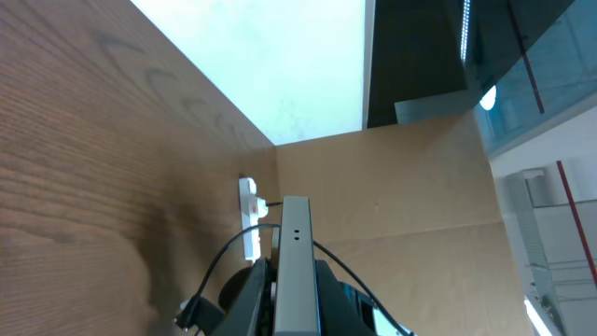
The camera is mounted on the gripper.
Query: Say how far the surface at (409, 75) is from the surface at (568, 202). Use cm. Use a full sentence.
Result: The distance separating the surface at (409, 75) and the surface at (568, 202) is roughly 296.6 cm.
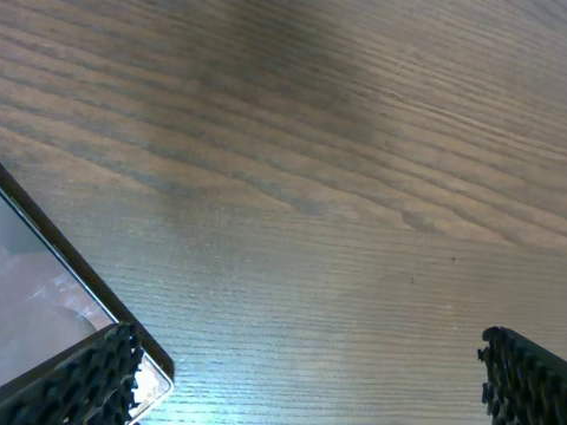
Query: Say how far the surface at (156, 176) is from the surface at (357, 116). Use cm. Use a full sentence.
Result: The distance separating the surface at (156, 176) and the surface at (357, 116) is roughly 13.5 cm.
